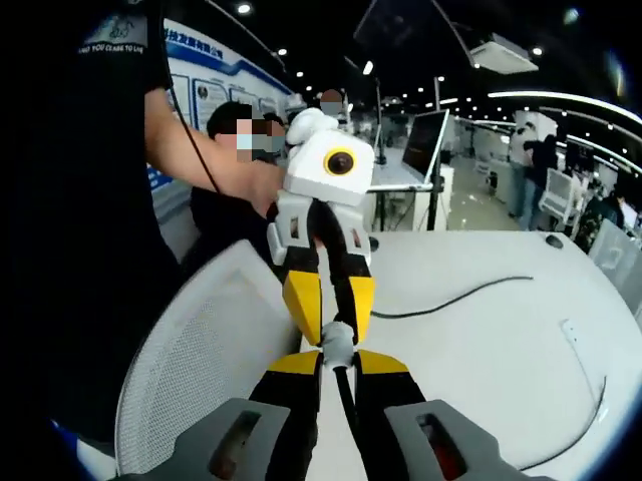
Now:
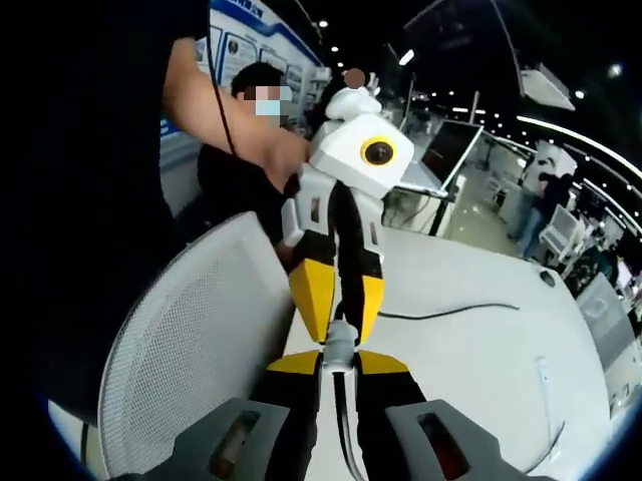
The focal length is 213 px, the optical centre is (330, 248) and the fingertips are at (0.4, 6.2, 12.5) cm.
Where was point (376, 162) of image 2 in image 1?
[341, 172]
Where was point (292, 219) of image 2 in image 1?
[275, 240]
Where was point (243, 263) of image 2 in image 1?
[244, 288]
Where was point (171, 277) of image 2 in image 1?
[176, 307]
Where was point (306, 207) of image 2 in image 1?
[286, 227]
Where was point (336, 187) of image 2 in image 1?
[314, 205]
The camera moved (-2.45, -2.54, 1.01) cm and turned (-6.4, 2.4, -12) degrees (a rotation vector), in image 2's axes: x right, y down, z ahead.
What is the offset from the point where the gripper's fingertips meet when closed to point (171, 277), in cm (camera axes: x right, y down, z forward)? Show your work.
Same point in image 1: (176, 307)
Lens distortion: large, but it has little effect on this depth
Without the rotation = (176, 307) rotated by (6.4, -2.4, 12) degrees = (158, 249)
Shift in y = 249 - 277 = -28 px
Pixels from centre = 249 - 248 = 1 px
Depth = (focal length * move down - pixels from centre * move ahead) / shift = (213 * (-2.54) - 1 * 1.01) / (-28) = (-541.02 - 1.01) / (-28) = -542.03 / (-28) = 19.4 cm
Right of the camera: about -18.5 cm
Down from the camera: about 3.3 cm
From the fingertips = (right, down, depth) - fingertips = (-18.5, 3.3, 19.4) - (0.4, 6.2, 12.5) = (-18.9, -2.9, 6.9) cm
Would closing now pinch that exact spot? no
